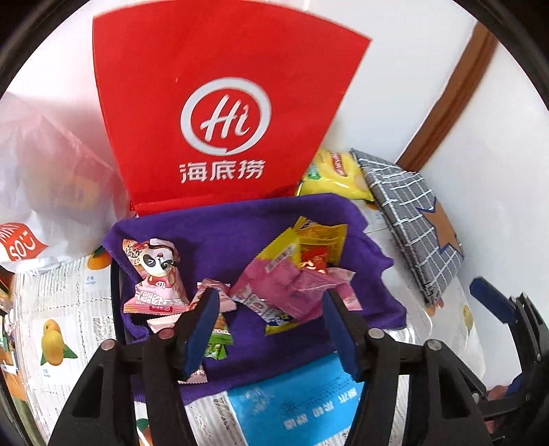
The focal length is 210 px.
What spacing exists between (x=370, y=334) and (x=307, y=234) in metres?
0.199

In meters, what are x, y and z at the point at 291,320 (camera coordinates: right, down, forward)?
(0.022, 0.087, 0.212)

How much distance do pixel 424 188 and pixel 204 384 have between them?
0.619 metres

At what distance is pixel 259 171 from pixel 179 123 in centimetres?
11.0

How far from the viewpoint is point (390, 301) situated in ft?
0.805

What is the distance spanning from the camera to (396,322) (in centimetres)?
25.5

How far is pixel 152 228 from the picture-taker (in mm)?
235

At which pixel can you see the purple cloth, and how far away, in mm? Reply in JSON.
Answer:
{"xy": [240, 220], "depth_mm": 283}

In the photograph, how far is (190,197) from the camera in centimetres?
24.1

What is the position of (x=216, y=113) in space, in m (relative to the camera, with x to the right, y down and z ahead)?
(-0.047, -0.110, 0.157)

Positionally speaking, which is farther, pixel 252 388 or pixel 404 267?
pixel 404 267

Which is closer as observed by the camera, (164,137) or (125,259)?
(164,137)

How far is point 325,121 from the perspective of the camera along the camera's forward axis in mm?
196

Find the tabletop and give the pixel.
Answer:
[51, 309]

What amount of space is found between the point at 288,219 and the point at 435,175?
50.5cm

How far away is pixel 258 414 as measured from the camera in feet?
0.433

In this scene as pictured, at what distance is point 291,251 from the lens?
0.209 m

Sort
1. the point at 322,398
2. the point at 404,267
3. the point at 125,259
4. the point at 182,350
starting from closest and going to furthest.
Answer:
the point at 182,350 → the point at 322,398 → the point at 125,259 → the point at 404,267

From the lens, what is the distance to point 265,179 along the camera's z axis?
0.826ft
